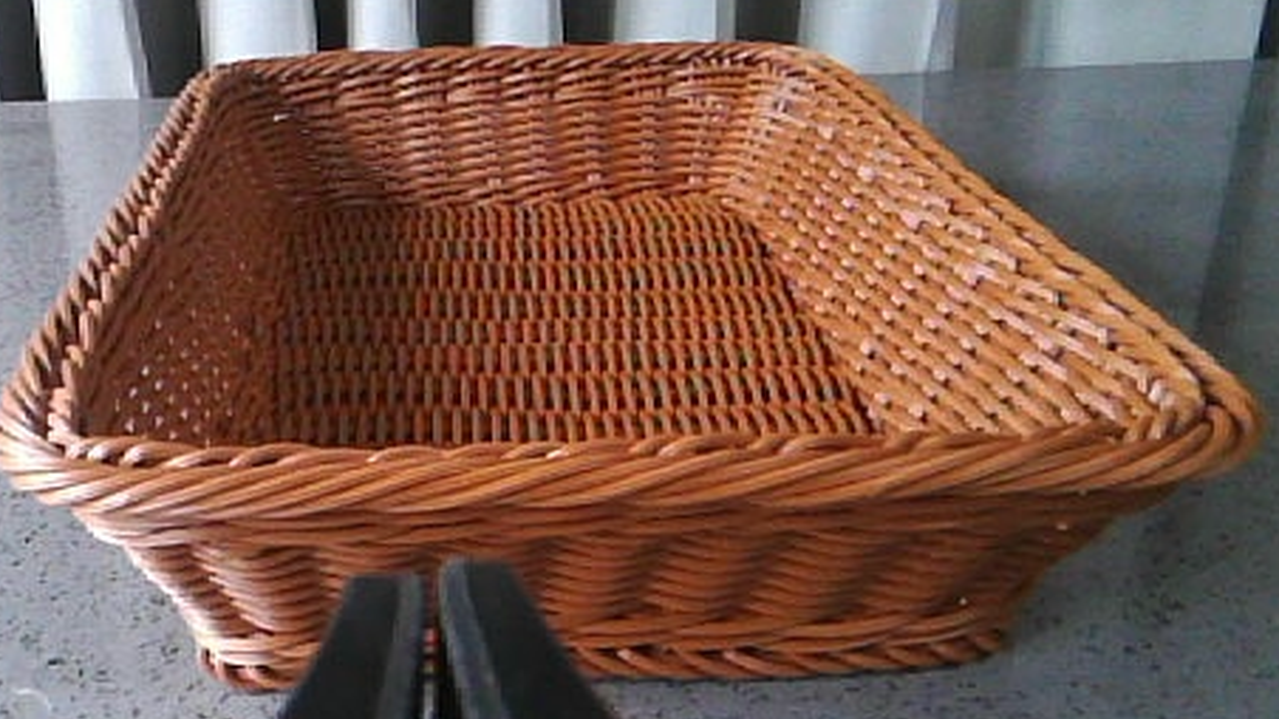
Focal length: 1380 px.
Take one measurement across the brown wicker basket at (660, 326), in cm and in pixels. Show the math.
True span ≈ 24.4 cm
Edge pixels: (14, 375), (1199, 348)
Span in the image = √((1199 − 14)² + (375 − 348)²) = 1185 px
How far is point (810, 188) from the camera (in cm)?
47.9
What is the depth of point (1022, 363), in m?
0.329
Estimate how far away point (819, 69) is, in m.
0.514
